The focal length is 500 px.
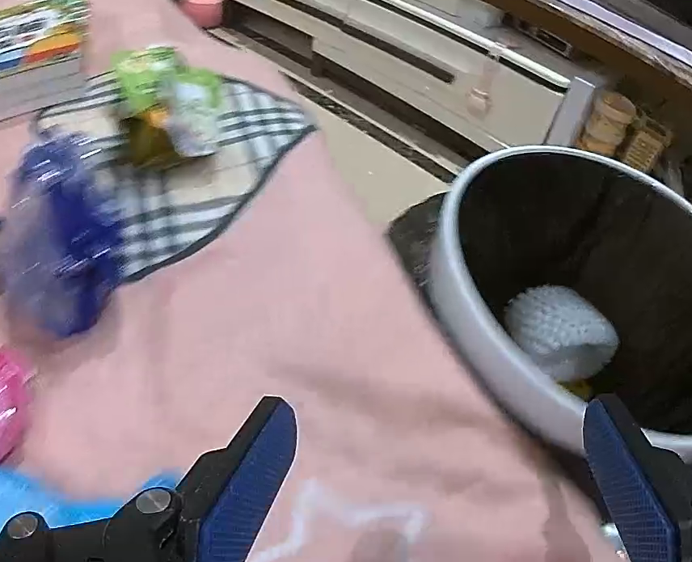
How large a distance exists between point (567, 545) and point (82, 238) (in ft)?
0.691

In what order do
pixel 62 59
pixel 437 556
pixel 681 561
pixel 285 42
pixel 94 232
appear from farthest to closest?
pixel 285 42 > pixel 62 59 > pixel 94 232 > pixel 437 556 > pixel 681 561

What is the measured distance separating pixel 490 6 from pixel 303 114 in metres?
0.878

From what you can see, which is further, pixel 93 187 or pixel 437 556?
pixel 93 187

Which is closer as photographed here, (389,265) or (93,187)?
(93,187)

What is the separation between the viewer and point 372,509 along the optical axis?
0.157 meters

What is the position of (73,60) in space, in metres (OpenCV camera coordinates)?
(-0.190, -0.143, 0.277)

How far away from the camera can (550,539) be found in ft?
0.497

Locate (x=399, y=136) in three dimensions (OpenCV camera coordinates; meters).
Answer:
(0.125, -0.355, 1.187)

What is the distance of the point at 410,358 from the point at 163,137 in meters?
0.163

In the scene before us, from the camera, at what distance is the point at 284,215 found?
0.795ft

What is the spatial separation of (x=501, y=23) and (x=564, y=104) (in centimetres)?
28.1

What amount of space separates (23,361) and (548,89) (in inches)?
39.41

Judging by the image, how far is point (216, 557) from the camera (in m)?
0.073

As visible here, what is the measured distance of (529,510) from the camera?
15.9 centimetres

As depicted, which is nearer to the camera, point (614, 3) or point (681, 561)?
point (681, 561)

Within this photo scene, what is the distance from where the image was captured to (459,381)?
0.615 feet

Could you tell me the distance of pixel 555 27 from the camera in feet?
2.750

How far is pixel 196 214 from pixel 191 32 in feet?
0.848

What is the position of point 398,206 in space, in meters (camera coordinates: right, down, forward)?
(0.107, -0.153, 1.018)

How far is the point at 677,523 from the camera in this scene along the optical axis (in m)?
0.059

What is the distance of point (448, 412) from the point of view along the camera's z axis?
0.180m

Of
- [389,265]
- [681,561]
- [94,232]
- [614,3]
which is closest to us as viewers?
[681,561]
